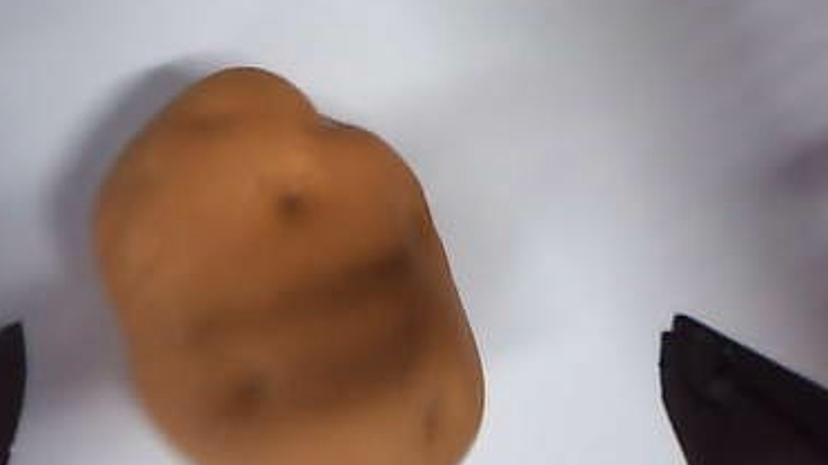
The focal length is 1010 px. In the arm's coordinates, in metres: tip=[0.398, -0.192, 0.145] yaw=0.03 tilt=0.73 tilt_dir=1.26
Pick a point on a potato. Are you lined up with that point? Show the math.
Potato: pixel (290, 294)
Spot straight below the gripper: (260, 393)
Error right in the picture ≈ 0.005 m
Error up in the picture ≈ 0.018 m
Picture right, in the arm's axes = (cos(yaw), sin(yaw)) = (cos(0.03), sin(0.03)) = (1.000, 0.030)
Picture up, in the arm's axes = (-sin(yaw), cos(yaw)) = (-0.030, 1.000)
Move = error right × picture right + error up × picture up = 0.005 × (1.000, 0.030) + 0.018 × (-0.030, 1.000) = (0.004, 0.018) m
Goal = tip + move = (0.398, -0.192) + (0.004, 0.018) = (0.402, -0.174) m
Distance to move = √(0.004² + 0.018²) = 0.018 m
Lined up (within 0.02 m)? 0.018 < 0.02, so yes
